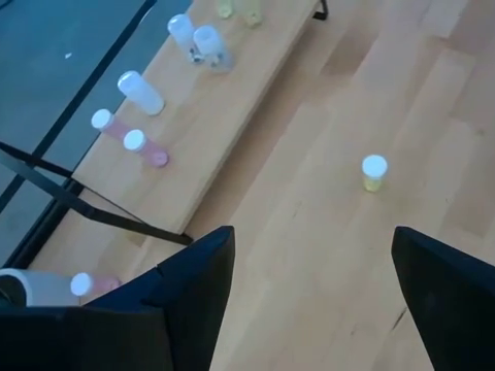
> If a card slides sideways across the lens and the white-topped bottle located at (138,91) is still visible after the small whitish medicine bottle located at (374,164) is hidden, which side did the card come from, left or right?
right
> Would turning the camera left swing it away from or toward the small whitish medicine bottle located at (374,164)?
away from
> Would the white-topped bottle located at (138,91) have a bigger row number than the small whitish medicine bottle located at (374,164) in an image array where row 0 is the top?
no
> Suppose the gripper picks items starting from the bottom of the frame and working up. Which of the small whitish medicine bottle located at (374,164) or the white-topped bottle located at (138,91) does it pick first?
the small whitish medicine bottle
